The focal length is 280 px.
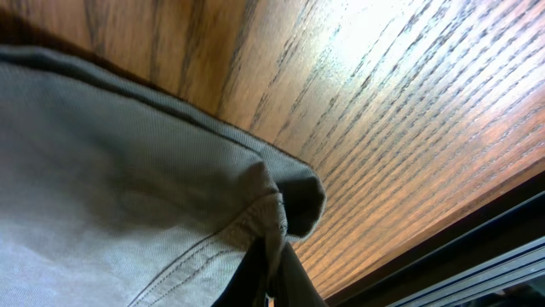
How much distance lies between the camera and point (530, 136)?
89 millimetres

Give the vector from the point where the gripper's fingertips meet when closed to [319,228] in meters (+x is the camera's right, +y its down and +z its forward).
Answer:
(0.021, -0.003, 0.022)

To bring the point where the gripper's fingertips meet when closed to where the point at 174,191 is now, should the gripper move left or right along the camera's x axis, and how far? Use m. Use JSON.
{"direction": "left", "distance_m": 0.030}

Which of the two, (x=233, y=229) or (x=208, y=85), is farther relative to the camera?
(x=233, y=229)

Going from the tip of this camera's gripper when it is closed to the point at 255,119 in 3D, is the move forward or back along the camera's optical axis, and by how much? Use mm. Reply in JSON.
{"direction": "back", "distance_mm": 24}

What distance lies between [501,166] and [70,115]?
136mm

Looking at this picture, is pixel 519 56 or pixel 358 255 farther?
pixel 358 255

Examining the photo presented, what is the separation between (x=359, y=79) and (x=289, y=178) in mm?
37

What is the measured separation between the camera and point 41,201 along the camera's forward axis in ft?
0.27

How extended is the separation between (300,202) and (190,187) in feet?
0.12

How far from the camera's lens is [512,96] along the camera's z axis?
76mm

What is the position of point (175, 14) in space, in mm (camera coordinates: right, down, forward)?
(-17, -25, 51)

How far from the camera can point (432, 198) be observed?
0.11m

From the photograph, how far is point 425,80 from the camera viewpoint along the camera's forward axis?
0.07 metres

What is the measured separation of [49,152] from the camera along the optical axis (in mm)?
69

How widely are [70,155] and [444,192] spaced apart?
12.7cm

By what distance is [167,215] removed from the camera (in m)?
0.09

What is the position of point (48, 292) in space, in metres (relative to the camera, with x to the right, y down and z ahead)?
(-0.104, 0.065, 0.128)

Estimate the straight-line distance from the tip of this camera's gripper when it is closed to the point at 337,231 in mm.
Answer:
40

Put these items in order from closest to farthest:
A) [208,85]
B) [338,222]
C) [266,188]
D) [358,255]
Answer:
[208,85] → [266,188] → [338,222] → [358,255]

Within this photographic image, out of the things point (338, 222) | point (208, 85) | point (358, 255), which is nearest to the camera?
point (208, 85)

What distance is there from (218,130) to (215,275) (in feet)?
0.26

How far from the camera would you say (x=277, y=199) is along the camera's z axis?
0.09 m

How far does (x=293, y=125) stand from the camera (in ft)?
0.24

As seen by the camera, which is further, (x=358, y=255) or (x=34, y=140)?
(x=358, y=255)

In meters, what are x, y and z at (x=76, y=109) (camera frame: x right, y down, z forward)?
(-0.043, -0.010, 0.061)
